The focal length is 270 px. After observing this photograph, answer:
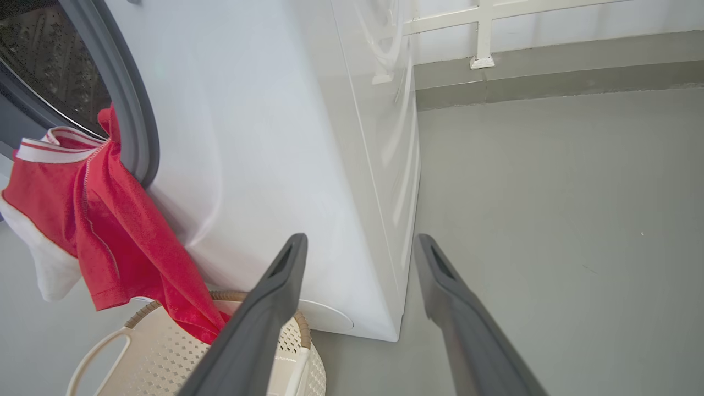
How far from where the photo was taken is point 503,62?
0.902m

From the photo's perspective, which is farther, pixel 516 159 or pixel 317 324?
pixel 516 159

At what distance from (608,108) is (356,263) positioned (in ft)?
3.078

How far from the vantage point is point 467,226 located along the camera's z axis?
55.6cm

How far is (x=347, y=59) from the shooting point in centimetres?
17.5

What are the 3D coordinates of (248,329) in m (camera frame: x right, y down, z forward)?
(-0.026, 0.027, 0.068)

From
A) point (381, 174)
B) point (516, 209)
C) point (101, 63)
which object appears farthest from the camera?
point (516, 209)

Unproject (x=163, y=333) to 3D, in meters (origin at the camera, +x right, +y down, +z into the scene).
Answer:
(-0.298, 0.178, 0.416)

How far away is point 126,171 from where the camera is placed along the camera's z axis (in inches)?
10.15

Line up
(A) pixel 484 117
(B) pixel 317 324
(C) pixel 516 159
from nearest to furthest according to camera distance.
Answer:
(B) pixel 317 324
(C) pixel 516 159
(A) pixel 484 117

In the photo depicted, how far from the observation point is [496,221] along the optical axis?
54.8 centimetres

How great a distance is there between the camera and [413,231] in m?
0.547

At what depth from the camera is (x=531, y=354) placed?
374 mm

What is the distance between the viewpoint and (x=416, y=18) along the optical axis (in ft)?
2.986

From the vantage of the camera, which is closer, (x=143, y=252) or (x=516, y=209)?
(x=143, y=252)

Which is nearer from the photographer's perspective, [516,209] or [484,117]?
[516,209]

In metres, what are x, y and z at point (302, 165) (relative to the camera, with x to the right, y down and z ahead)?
(-0.034, -0.038, 0.184)

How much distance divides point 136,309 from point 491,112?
1.113 m

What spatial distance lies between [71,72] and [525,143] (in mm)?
995

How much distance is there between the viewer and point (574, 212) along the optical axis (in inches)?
20.42

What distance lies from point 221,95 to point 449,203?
21.40 inches

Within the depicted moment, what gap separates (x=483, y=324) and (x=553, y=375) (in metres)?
0.412

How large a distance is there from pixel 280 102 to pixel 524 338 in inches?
17.66
